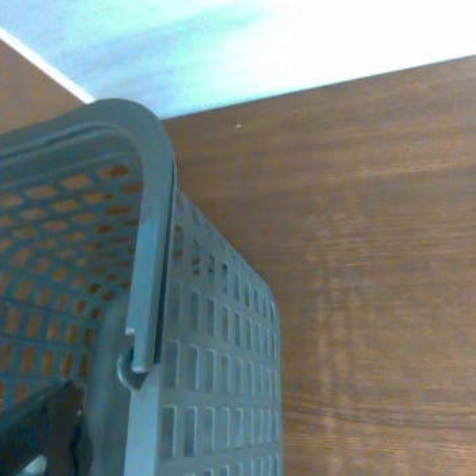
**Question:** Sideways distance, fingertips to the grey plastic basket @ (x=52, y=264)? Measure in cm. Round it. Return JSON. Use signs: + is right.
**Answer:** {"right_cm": -25}

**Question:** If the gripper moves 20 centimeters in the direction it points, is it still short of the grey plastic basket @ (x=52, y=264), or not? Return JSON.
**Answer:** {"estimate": true}

